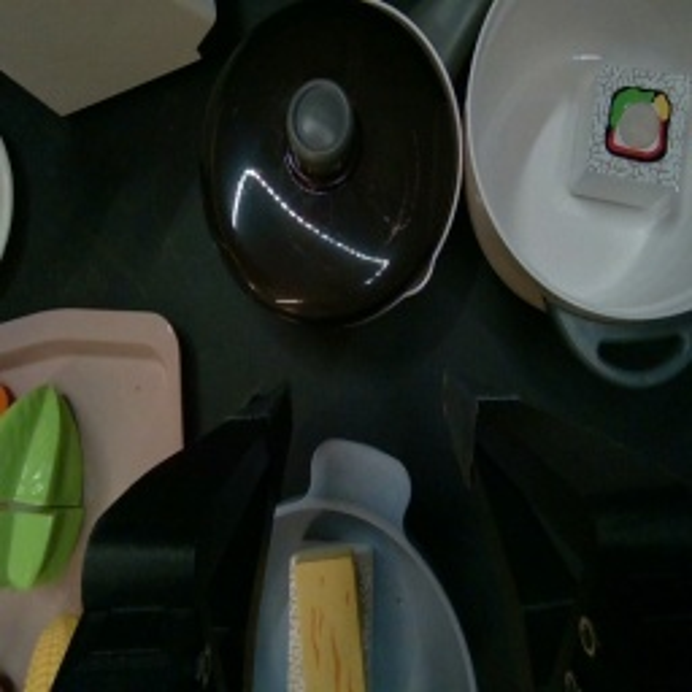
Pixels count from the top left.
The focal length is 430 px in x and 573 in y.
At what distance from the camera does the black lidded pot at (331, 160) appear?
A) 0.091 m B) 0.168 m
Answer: B) 0.168 m
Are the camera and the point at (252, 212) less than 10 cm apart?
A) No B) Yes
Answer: A) No
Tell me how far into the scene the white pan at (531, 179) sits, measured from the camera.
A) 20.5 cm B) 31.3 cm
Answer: A) 20.5 cm
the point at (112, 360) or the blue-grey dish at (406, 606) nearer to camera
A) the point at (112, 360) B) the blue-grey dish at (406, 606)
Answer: B) the blue-grey dish at (406, 606)
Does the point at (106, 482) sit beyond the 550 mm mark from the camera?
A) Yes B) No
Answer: B) No
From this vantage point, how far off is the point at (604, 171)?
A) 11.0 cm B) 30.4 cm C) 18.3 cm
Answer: C) 18.3 cm
